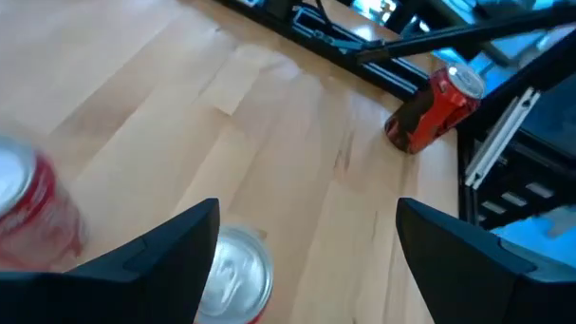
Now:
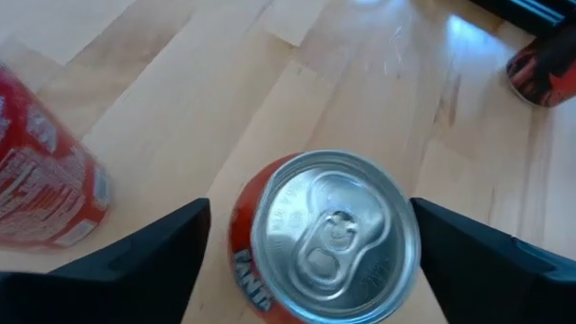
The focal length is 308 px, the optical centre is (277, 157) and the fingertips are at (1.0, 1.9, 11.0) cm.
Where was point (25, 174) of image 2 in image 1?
[48, 218]
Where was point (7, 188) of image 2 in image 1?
[39, 227]
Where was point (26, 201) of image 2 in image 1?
[45, 236]
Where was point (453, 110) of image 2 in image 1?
[347, 158]
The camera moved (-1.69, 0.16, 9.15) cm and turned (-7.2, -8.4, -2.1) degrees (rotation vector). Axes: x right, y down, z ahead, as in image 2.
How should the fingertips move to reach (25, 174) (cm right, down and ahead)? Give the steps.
In image 1: (48, 218)
Lens distortion: small
With the camera's turn undone = (48, 218) rotated by (7.2, 8.4, 2.1) degrees = (113, 168)
Shift in x = 113 - 25 = 88 px
Pixels from centre = 113 - 277 = -164 px
Depth = (focal length × move right - pixels from centre × move ahead) / shift = (308 × (-1.69) - (-164) × 9.15) / 88 = (-520.52 - (-1500.6)) / 88 = 980.08 / 88 = 11.1 cm
Right of the camera = (x - centre x) × depth / focal length = (25 - 277) × 11.1 / 308 = -9.1 cm
Down from the camera = (y - centre y) × depth / focal length = (174 - 157) × 11.1 / 308 = 0.6 cm
From the fingertips = (right, down, depth) - fingertips = (-9.1, 0.6, 11.1) - (1.0, 1.9, 11.0) = (-10.1, -1.3, 0.1) cm
Between the fingers? no
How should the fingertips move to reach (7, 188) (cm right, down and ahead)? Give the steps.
In image 1: (39, 227)
Lens distortion: small
With the camera's turn undone = (39, 227) rotated by (7.2, 8.4, 2.1) degrees = (106, 176)
Shift in x = 106 - 7 = 99 px
Pixels from centre = 106 - 277 = -171 px
Depth = (focal length × move right - pixels from centre × move ahead) / shift = (308 × (-1.69) - (-171) × 9.15) / 99 = (-520.52 - (-1564.65)) / 99 = 1044.13 / 99 = 10.5 cm
Right of the camera = (x - centre x) × depth / focal length = (7 - 277) × 10.5 / 308 = -9.2 cm
Down from the camera = (y - centre y) × depth / focal length = (188 - 157) × 10.5 / 308 = 1.1 cm
From the fingertips = (right, down, depth) - fingertips = (-9.2, 1.1, 10.5) - (1.0, 1.9, 11.0) = (-10.2, -0.8, -0.5) cm
Between the fingers? no
